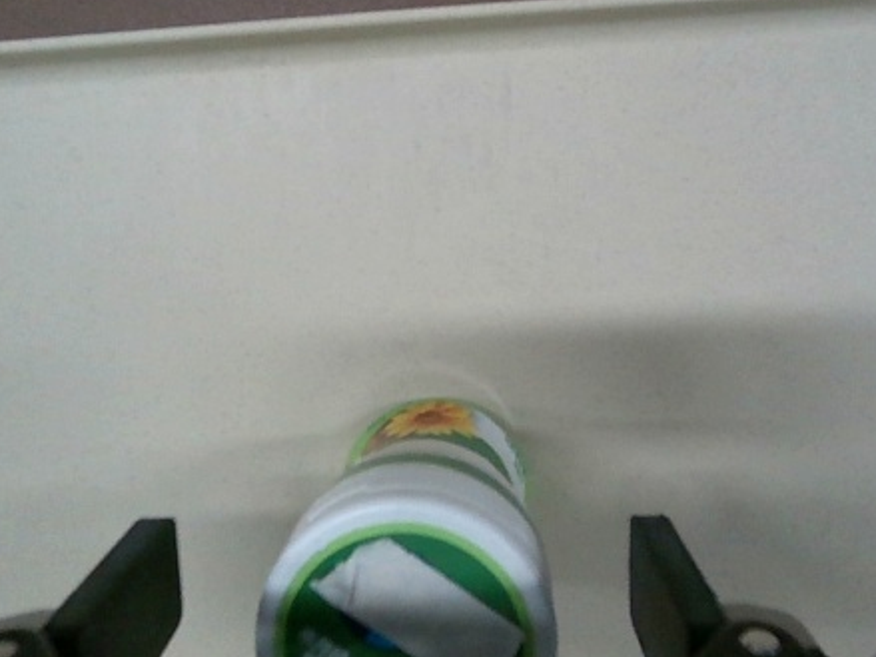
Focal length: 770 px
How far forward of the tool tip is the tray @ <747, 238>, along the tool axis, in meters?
It's 0.064 meters.
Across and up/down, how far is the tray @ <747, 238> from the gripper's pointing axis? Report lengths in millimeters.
Shift 89 millimeters to the right and 51 millimeters up.
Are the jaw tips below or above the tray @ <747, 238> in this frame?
The jaw tips appear below the tray @ <747, 238> in the frame.
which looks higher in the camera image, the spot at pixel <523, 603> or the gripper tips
The gripper tips are higher in the camera image.
